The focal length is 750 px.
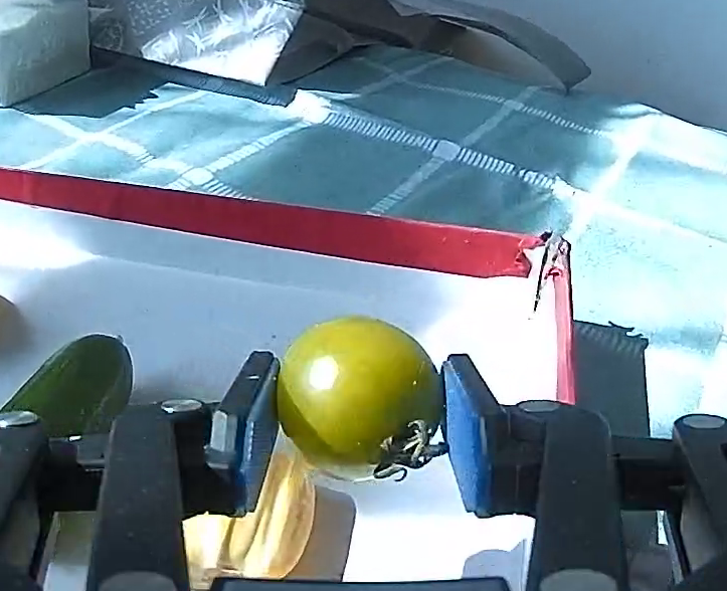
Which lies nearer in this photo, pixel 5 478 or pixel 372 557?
pixel 5 478

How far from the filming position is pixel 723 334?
0.300 metres

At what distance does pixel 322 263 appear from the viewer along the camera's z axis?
0.988 feet

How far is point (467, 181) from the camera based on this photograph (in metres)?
0.401

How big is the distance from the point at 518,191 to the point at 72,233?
22.6 cm

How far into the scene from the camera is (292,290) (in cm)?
30.0

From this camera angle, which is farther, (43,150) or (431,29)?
(431,29)

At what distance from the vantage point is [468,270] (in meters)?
0.294

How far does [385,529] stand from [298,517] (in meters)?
0.029

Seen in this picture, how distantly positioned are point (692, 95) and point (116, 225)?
1.760 ft

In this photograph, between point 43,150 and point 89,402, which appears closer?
point 89,402

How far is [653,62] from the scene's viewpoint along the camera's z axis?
2.073 ft

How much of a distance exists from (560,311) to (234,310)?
0.123 m

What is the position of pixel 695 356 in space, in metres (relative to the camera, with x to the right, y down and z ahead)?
(0.135, 0.028, 0.288)

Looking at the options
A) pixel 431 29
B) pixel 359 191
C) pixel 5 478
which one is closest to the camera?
pixel 5 478

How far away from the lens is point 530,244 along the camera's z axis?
285mm

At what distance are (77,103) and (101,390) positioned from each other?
310 millimetres

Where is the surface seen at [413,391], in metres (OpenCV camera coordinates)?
(0.009, 0.017, 0.130)

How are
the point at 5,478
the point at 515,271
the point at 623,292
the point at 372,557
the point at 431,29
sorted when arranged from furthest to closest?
the point at 431,29, the point at 623,292, the point at 515,271, the point at 372,557, the point at 5,478

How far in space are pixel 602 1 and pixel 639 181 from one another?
0.302 meters

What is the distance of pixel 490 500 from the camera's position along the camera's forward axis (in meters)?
0.099

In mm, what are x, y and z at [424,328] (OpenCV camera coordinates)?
(23, 12, 283)

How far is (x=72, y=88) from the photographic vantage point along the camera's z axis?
48.2 centimetres
